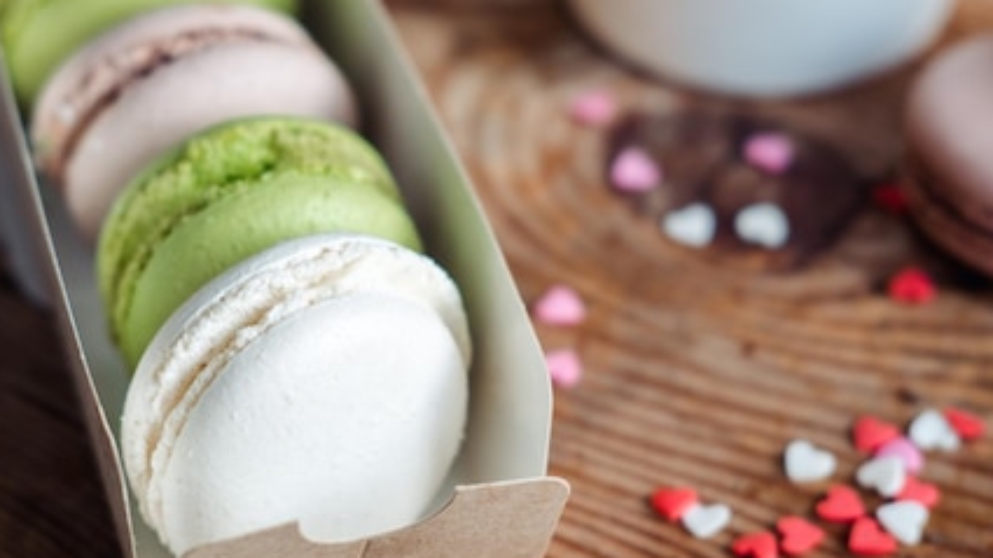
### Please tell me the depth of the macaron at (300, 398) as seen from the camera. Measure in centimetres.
Approx. 31.1 cm

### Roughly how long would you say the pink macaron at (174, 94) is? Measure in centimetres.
Approx. 4.3 cm

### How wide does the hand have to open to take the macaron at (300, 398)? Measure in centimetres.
Approx. 4.8 cm

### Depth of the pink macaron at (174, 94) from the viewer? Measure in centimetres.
Approx. 34.8 cm

